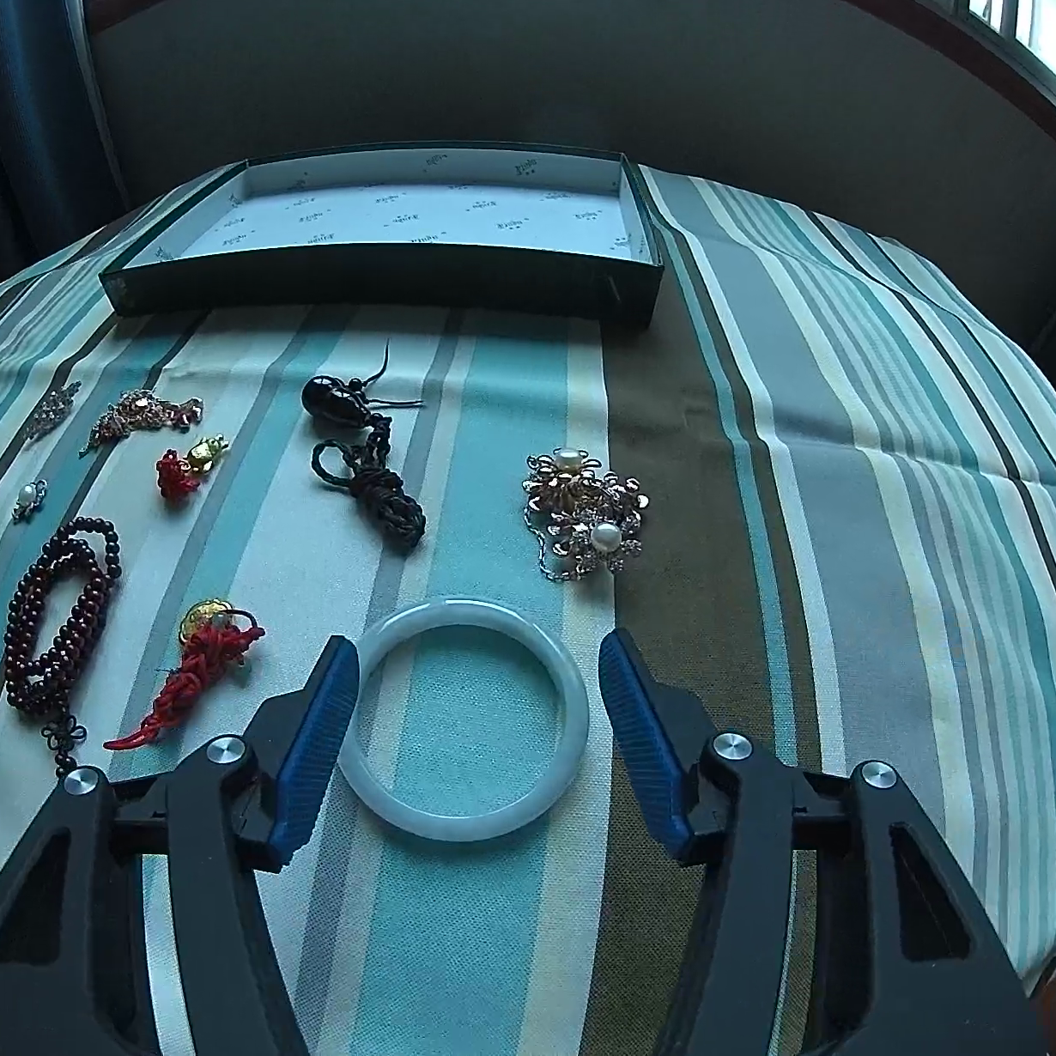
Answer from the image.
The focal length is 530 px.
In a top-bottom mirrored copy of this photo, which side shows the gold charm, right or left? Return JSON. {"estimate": "left"}
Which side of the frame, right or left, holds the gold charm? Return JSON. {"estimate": "left"}
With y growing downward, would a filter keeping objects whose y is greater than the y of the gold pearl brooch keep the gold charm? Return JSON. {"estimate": "yes"}
